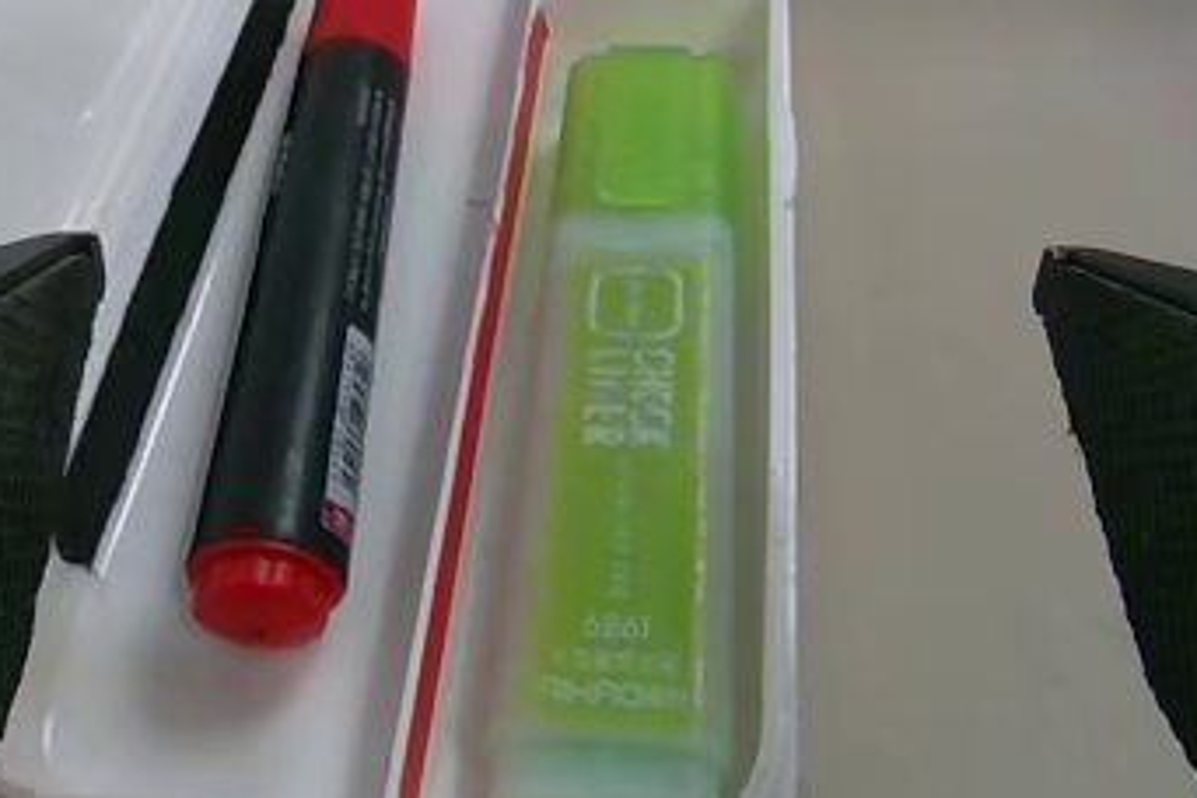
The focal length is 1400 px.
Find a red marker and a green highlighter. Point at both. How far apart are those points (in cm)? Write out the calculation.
Red marker: pixel (306, 299), depth ~ 18.6 cm
Green highlighter: pixel (631, 411), depth ~ 17.5 cm
Gap across the image ~ 4.4 cm
Depth gap = 18.6 - 17.5 = 1.1 cm
Total distance = sqrt(gap across the image**2 + depth gap**2) = sqrt(4.4**2 + 1.1**2) = 4.5 cm
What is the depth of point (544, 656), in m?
0.155
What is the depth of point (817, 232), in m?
0.211
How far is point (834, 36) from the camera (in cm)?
23.9
